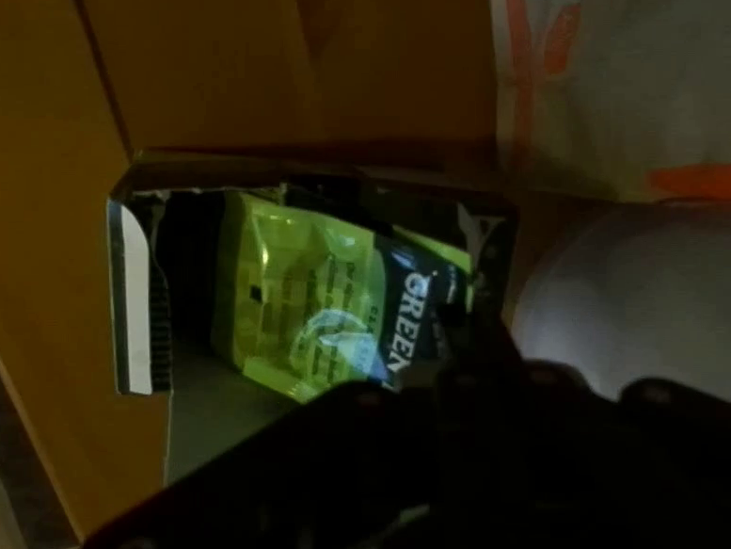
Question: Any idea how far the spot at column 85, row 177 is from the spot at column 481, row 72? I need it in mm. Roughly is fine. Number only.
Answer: 173

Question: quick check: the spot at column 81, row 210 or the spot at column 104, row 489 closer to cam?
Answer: spot at column 81, row 210

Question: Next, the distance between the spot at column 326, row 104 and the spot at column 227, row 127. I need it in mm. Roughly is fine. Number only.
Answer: 43

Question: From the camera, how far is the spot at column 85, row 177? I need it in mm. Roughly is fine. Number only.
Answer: 279

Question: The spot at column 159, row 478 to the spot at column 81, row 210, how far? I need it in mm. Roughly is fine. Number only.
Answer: 144

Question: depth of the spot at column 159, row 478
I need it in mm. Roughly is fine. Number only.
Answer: 345

